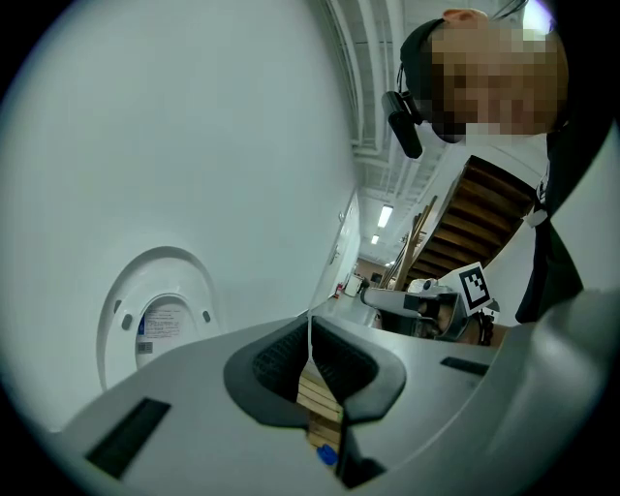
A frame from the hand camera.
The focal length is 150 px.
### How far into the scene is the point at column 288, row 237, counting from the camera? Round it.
39 inches.

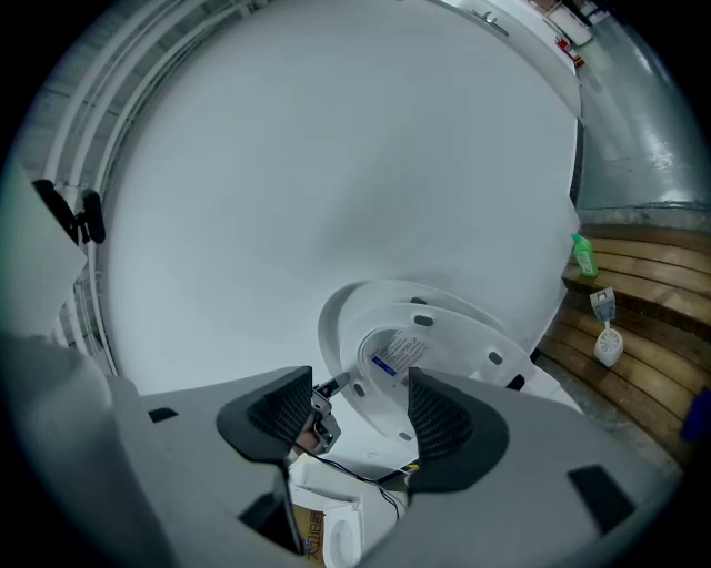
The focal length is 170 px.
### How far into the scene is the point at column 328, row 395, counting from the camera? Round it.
12 inches.

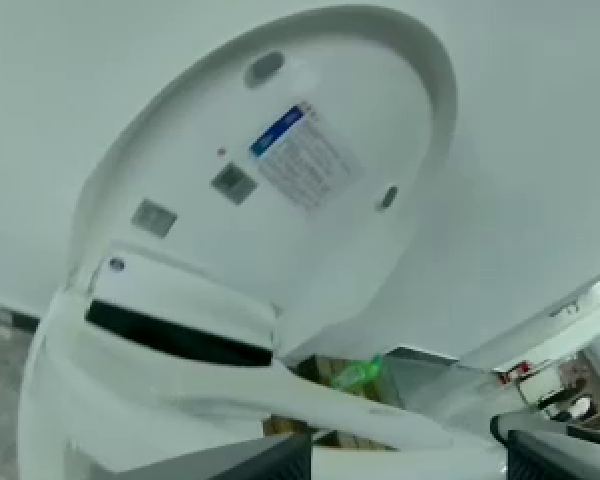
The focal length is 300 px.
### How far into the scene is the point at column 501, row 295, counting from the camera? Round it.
45 inches.

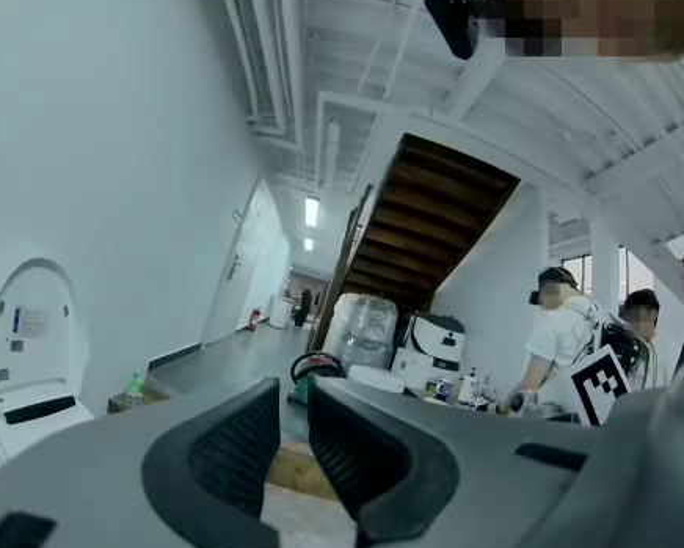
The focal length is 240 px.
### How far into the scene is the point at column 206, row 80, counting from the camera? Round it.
42 inches.

